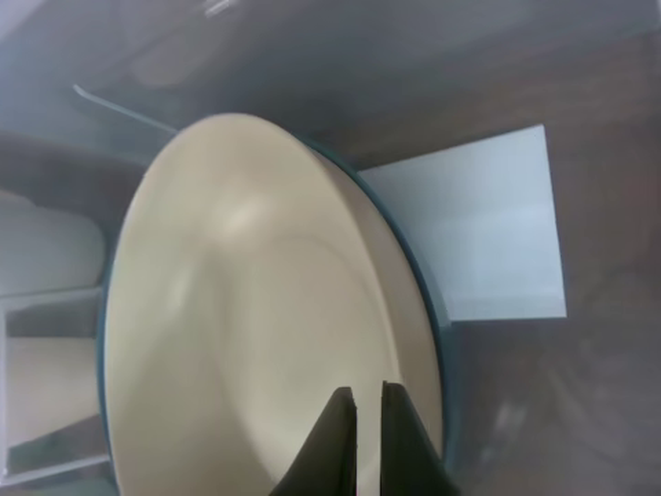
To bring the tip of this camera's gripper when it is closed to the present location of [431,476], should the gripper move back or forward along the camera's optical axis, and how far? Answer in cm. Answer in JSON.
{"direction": "back", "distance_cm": 3.4}

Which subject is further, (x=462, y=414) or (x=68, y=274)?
(x=68, y=274)

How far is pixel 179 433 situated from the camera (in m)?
0.24

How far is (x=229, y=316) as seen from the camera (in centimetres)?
24.1

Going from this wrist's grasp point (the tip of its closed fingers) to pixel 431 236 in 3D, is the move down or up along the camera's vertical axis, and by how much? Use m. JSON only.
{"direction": "up", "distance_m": 0.040}

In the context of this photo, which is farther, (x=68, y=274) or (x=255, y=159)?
(x=68, y=274)

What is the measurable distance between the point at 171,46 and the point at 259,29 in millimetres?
34

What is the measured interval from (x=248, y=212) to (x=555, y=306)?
0.468ft

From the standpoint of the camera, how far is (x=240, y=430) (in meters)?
0.23

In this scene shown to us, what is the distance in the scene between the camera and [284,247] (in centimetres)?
21.7

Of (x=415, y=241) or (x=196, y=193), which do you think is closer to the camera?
(x=415, y=241)

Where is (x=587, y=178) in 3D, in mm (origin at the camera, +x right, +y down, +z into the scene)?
(94, -25, 157)

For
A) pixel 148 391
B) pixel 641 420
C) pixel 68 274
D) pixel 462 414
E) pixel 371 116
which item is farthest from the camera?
pixel 68 274

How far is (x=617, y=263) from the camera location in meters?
0.15

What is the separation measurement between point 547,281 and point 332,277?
0.289 feet

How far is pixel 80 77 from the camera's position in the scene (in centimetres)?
18.2

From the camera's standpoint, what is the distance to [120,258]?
240 mm

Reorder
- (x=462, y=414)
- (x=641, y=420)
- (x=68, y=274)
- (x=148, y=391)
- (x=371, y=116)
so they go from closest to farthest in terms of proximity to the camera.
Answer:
(x=641, y=420) < (x=462, y=414) < (x=371, y=116) < (x=148, y=391) < (x=68, y=274)

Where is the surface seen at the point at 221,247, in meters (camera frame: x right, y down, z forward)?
(-0.057, 0.000, 0.237)

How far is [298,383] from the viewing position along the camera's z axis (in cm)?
21.2

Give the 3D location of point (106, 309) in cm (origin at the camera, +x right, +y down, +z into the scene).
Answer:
(-12.0, 3.3, 24.7)

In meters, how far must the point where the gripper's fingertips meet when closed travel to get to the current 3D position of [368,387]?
0.09

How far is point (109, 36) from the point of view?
15.9 centimetres

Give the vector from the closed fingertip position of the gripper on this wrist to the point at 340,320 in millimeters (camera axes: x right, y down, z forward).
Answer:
(-1, -3, 101)

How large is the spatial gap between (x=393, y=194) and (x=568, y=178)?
2.92 inches

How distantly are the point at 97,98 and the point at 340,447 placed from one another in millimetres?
188

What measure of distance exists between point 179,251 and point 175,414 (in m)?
0.09
